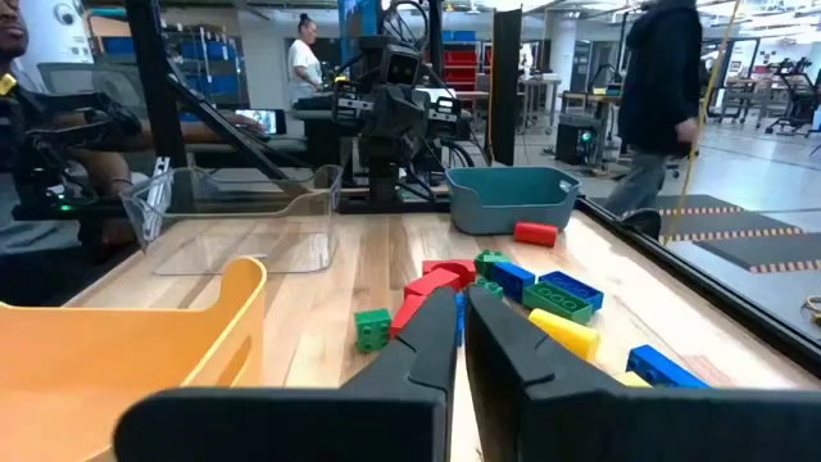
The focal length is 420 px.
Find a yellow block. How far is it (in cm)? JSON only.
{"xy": [577, 338], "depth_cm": 36.5}
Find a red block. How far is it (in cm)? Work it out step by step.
Position in the image: (534, 232)
Endpoints: (514, 229), (556, 237)
Size in the image = sqrt((556 - 514)^2 + (237 - 229)^2) = 43 px
Real size ≈ 6.1 cm
Distance from the camera = focal length * real size / size in the image = 420 * 6.1 / 43 = 59.6 cm
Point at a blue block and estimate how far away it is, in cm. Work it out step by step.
Position in the image: (557, 277)
Endpoints: (547, 274), (602, 304)
Size in the image = sqrt((602 - 547)^2 + (304 - 274)^2) = 63 px
Real size ≈ 6.7 cm
Distance from the camera = focal length * real size / size in the image = 420 * 6.7 / 63 = 44.7 cm
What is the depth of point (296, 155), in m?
1.166
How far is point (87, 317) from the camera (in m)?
0.303
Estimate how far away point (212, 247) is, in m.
0.525
